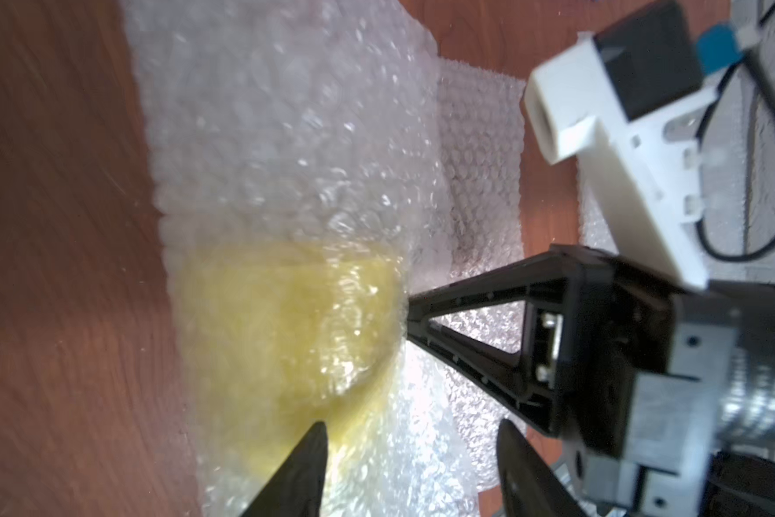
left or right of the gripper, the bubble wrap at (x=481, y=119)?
right
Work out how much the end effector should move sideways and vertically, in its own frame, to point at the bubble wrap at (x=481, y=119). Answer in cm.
right by 4.6 centimeters, up by 7.5 centimeters
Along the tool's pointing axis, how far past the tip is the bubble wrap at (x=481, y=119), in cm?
16.6 centimeters
